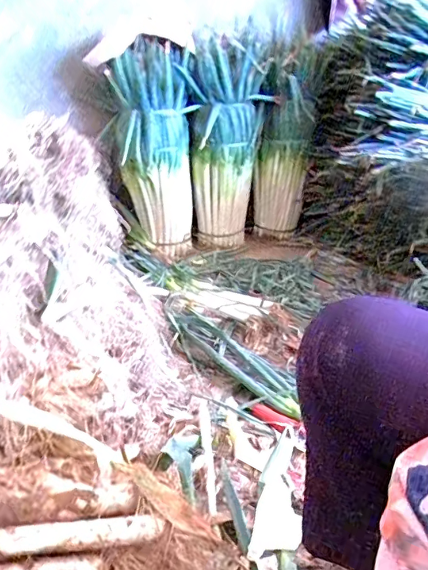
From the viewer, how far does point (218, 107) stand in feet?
5.496

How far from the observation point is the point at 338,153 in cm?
170.2

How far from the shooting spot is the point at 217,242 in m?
1.919

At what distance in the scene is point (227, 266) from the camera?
170.4cm

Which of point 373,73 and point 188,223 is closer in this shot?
point 373,73

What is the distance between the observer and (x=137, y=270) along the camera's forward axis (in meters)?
1.568

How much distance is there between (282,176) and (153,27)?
745mm

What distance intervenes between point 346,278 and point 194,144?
2.482ft

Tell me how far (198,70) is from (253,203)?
0.620 meters

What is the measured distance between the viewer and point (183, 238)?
6.095 ft

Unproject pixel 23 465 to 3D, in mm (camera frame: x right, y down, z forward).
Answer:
(-228, 217, 545)

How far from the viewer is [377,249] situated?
1.749 meters

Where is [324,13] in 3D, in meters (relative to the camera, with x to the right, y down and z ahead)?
(0.417, -1.028, 1.722)

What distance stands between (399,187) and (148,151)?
89.2 centimetres

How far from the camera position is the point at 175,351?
115.6 centimetres

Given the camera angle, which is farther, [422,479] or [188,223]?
[188,223]

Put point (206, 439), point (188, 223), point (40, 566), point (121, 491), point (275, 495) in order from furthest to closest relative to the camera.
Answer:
1. point (188, 223)
2. point (206, 439)
3. point (275, 495)
4. point (121, 491)
5. point (40, 566)

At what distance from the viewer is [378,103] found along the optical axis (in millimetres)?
1613

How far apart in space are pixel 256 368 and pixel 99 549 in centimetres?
65.5

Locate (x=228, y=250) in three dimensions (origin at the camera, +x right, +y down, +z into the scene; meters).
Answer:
(0.060, -0.148, 1.932)

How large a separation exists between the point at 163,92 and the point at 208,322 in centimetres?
86.1

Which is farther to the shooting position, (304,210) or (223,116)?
(304,210)

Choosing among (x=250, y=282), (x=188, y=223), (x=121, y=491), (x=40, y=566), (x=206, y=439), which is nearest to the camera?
(x=40, y=566)
